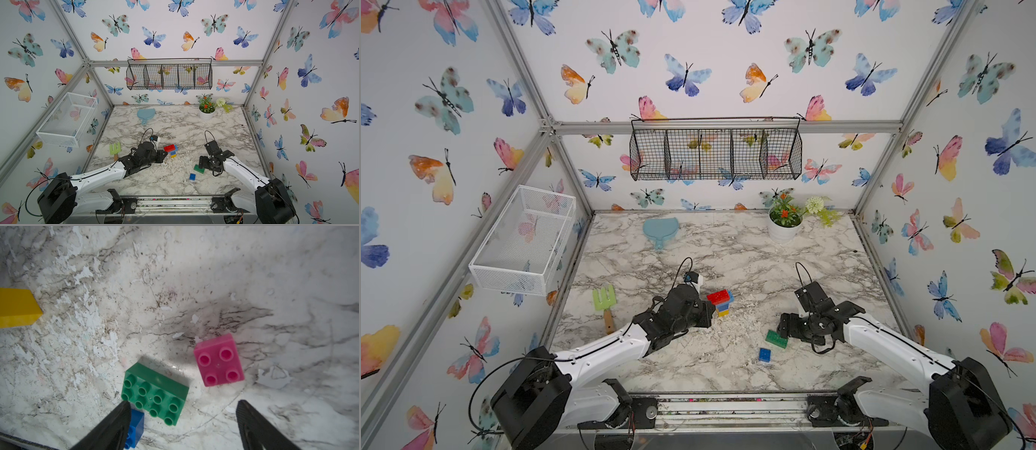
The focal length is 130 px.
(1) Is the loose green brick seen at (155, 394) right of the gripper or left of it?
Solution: Looks like left.
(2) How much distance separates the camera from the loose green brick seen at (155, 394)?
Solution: Roughly 11.5cm from the viewpoint.
